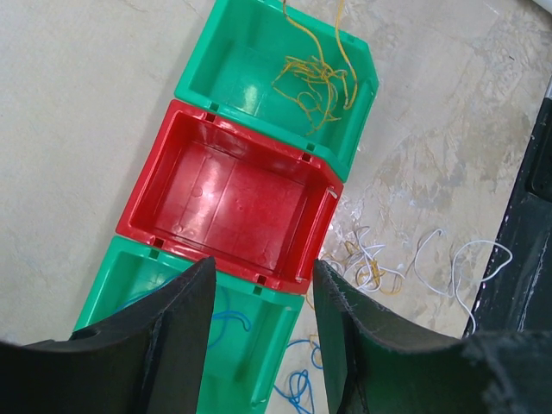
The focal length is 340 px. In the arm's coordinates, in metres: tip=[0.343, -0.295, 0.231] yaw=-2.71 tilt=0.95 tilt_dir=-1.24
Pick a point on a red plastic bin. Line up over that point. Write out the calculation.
Red plastic bin: at (222, 191)
Spot straight below the gripper: (243, 252)
Gap right in the picture ≈ -0.022 m
Gap up in the picture ≈ 0.063 m
Picture right, in the arm's axes = (cos(yaw), sin(yaw)) = (cos(-2.71), sin(-2.71)) = (-0.908, -0.418)
Picture up, in the arm's axes = (-sin(yaw), cos(yaw)) = (0.418, -0.908)
Move = gap right × picture right + gap up × picture up = -0.022 × (-0.908, -0.418) + 0.063 × (0.418, -0.908) = (0.046, -0.048) m
Goal = tip + move = (0.343, -0.295) + (0.046, -0.048) = (0.389, -0.343) m
Length of the move = √(0.046² + (-0.048)²) = 0.066 m
Lined up before moving (within 0.02 m)? 0.066 ≥ 0.02, so no
